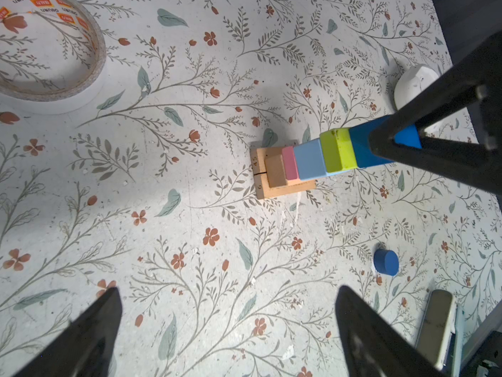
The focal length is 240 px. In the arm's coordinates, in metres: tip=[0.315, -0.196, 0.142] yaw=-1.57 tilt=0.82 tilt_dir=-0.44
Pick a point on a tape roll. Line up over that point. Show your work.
Tape roll: pixel (27, 39)
Spot straight below the gripper: (163, 263)
Offset right in the picture ≈ -0.120 m
Offset up in the picture ≈ 0.166 m
Picture right, in the arm's axes = (cos(yaw), sin(yaw)) = (cos(-1.57), sin(-1.57)) = (0.001, -1.000)
Picture up, in the arm's axes = (-sin(yaw), cos(yaw)) = (1.000, 0.001)
Move = offset right × picture right + offset up × picture up = -0.120 × (0.001, -1.000) + 0.166 × (1.000, 0.001) = (0.166, 0.120) m
Target = tip + move = (0.315, -0.196) + (0.166, 0.120) = (0.481, -0.076) m
Length of the move = √(0.166² + 0.120²) = 0.205 m
Lined up before moving (within 0.02 m)? 0.205 ≥ 0.02, so no
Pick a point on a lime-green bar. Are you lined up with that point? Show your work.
Lime-green bar: pixel (335, 140)
Spot straight below the gripper: (163, 263)
Offset right in the picture ≈ 0.100 m
Offset up in the picture ≈ 0.085 m
Picture right, in the arm's axes = (cos(yaw), sin(yaw)) = (cos(-1.57), sin(-1.57)) = (0.001, -1.000)
Picture up, in the arm's axes = (-sin(yaw), cos(yaw)) = (1.000, 0.001)
Move = offset right × picture right + offset up × picture up = 0.100 × (0.001, -1.000) + 0.085 × (1.000, 0.001) = (0.085, -0.100) m
Target = tip + move = (0.315, -0.196) + (0.085, -0.100) = (0.400, -0.296) m
Length of the move = √(0.085² + (-0.100)²) = 0.131 m
Lined up (within 0.02 m)? 0.131 ≥ 0.02, so no
